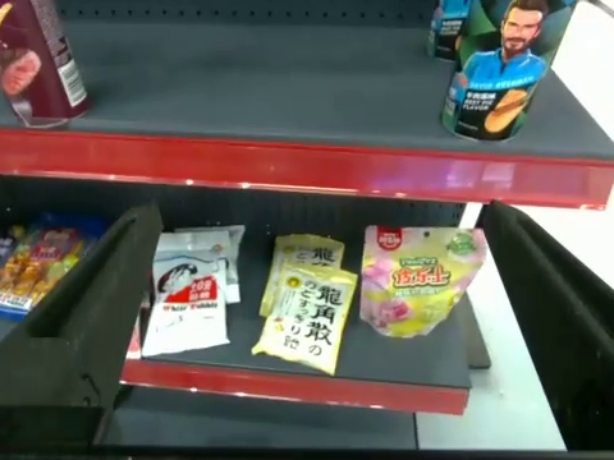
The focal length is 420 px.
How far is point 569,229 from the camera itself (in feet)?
5.56

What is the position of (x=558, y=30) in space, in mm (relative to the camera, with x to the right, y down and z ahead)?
(170, -136, 294)

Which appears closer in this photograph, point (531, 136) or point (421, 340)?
point (531, 136)

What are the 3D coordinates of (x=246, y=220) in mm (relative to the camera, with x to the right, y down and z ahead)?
(-119, -18, 830)

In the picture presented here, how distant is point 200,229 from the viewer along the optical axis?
78.9cm

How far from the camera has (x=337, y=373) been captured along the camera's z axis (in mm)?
646

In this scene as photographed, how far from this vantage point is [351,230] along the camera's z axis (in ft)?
2.72

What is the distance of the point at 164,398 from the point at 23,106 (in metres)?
0.84

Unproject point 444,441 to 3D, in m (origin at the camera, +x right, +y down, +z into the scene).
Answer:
(0.358, 0.552, 1.116)

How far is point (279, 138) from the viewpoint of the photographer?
34.5 centimetres

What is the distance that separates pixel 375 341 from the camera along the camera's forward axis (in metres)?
0.69

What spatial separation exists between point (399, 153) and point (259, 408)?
2.752ft

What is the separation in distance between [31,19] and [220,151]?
0.542 ft

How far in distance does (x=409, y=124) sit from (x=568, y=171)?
127 millimetres

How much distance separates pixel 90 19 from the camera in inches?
23.33

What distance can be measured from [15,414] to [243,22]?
1.972 feet

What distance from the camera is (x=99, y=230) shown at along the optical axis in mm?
814

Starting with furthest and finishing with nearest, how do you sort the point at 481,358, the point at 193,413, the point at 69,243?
the point at 481,358 > the point at 193,413 > the point at 69,243

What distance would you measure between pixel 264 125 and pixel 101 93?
176 mm

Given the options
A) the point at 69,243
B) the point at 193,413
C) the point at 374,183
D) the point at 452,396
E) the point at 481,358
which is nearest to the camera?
the point at 374,183

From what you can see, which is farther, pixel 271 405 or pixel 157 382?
pixel 271 405

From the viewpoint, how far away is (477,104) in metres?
0.33

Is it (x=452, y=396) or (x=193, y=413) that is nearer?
(x=452, y=396)
